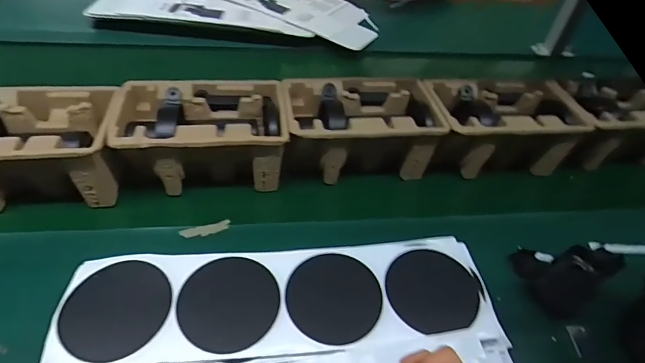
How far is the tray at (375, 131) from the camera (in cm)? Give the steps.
Edge pixels: (288, 130), (449, 126)
Physical span ≈ 24.7 cm
Apparent span = √((449 - 288)² + (130 - 126)²) = 161 px
Focal length ≈ 390 px
Distance from the camera = focal length × physical span / apparent span = 390 × 24.7 / 161 = 59.8 cm
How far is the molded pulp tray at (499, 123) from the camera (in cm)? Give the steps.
Edge pixels: (424, 81), (593, 129)
Physical span ≈ 28.4 cm
Apparent span = √((593 - 424)² + (129 - 81)²) = 176 px
Distance from the camera = focal length × physical span / apparent span = 390 × 28.4 / 176 = 62.9 cm
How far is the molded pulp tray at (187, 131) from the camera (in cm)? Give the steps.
Edge pixels: (106, 137), (289, 137)
Physical span ≈ 26.2 cm
Apparent span = 289 - 106 = 183 px
Distance from the camera = focal length × physical span / apparent span = 390 × 26.2 / 183 = 55.8 cm
